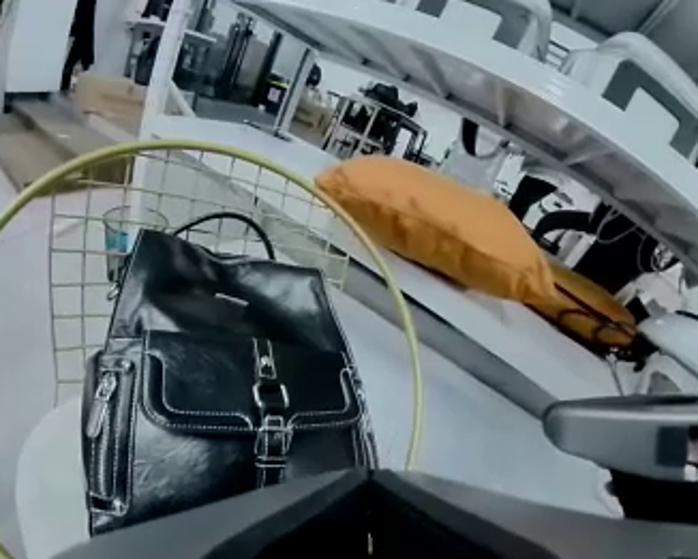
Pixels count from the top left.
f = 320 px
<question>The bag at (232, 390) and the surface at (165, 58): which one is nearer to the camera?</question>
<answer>bag at (232, 390)</answer>
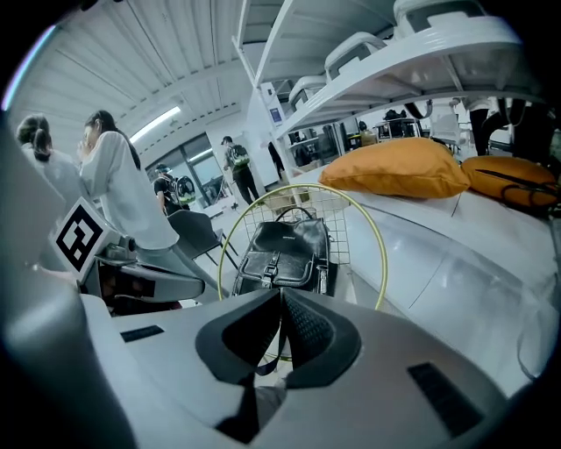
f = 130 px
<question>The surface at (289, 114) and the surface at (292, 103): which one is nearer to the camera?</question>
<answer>surface at (292, 103)</answer>
